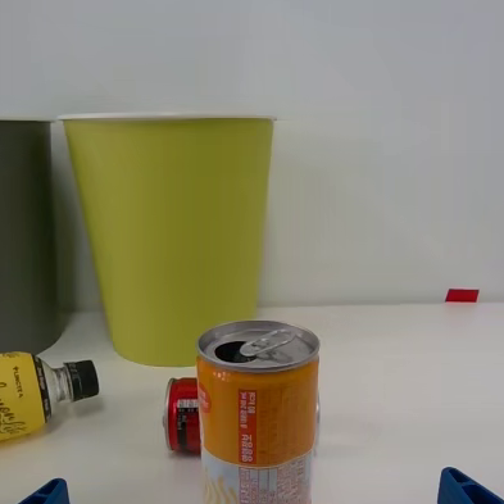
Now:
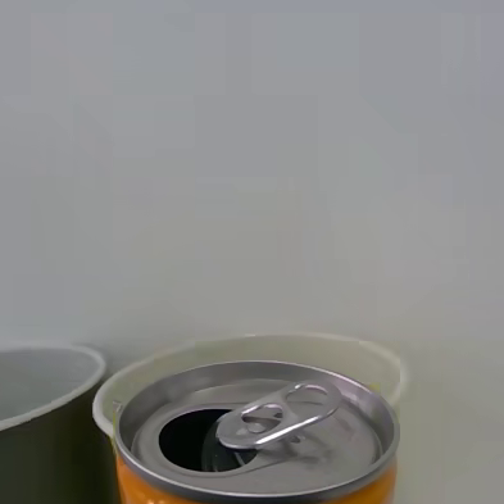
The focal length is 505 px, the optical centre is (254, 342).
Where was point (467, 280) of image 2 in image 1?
[325, 84]
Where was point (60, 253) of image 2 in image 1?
[12, 32]
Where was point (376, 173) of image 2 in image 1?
out of view
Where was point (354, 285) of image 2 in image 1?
[247, 82]
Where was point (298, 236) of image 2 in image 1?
[207, 37]
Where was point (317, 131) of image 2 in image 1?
out of view
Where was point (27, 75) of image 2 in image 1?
out of view
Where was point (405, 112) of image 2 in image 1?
out of view
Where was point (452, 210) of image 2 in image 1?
[316, 28]
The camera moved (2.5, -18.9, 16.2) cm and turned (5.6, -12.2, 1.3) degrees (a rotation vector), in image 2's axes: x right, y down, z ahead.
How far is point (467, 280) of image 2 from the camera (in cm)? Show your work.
Match in image 1: (325, 84)
Lens distortion: small
With the camera's turn undone = (325, 84) rotated by (-5.6, 12.2, -1.3) degrees = (428, 129)
Shift in y = 129 − 280 = -151 px
Pixels from centre = 129 − 342 = -213 px
Depth = (focal length × move down − pixels from centre × move ahead) / shift = (505 × (-18.9) − (-213) × 16.2) / (-151) = (-9544.5 − (-3450.6)) / (-151) = -6093.9 / (-151) = 40.4 cm
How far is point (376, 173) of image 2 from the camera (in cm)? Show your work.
Match in image 1: out of view, so can't triangulate
Depth ≈ 38.1 cm
